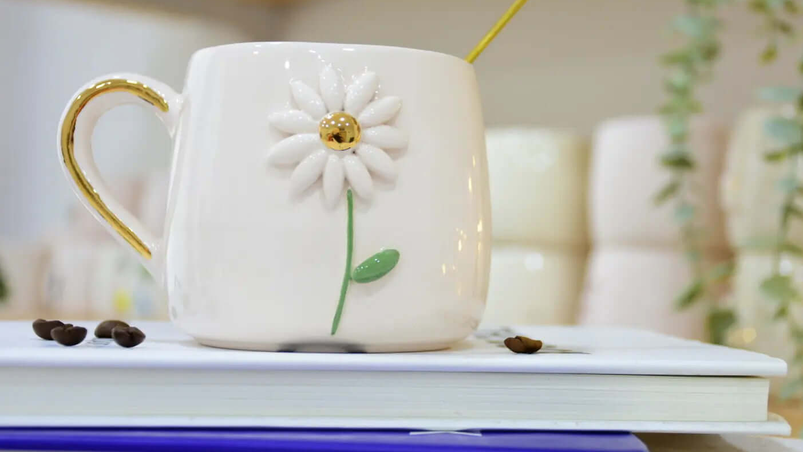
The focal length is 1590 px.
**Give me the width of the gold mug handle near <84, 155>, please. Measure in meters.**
I'd put it at 0.036m.

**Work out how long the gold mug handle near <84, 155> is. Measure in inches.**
I make the gold mug handle near <84, 155> about 2.6in.

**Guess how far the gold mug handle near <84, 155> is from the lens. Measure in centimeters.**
Somewhere near 49.1cm.

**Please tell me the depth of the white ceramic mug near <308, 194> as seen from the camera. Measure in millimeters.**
453mm from the camera.

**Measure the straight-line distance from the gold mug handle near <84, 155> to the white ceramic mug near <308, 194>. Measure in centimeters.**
It comes to 8.3cm.

